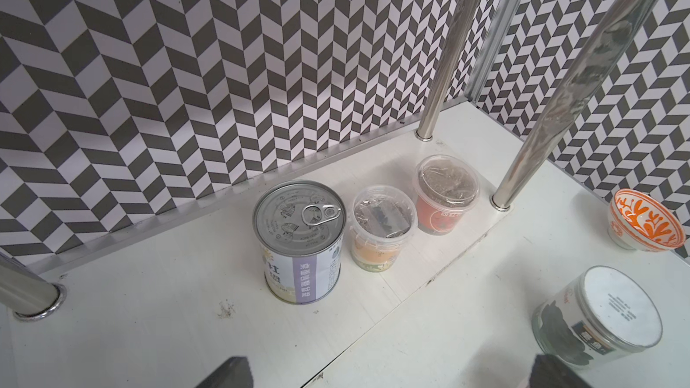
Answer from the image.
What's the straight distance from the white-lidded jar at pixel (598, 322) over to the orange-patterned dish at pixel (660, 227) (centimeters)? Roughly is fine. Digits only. 33
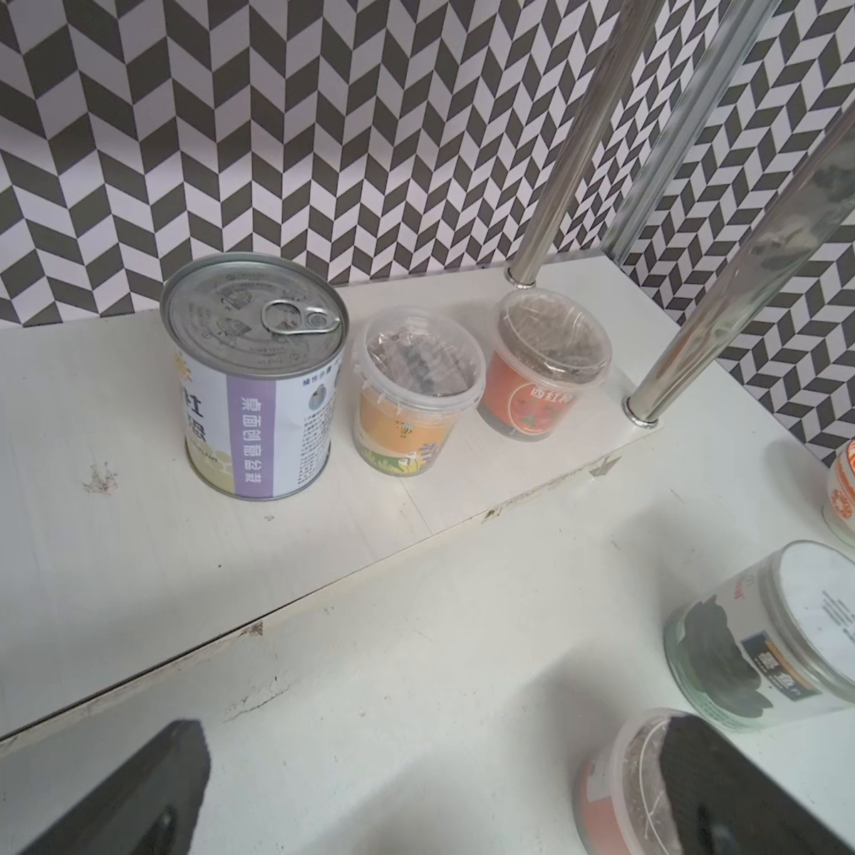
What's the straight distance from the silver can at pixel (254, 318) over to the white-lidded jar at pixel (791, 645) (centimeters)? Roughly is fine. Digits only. 31
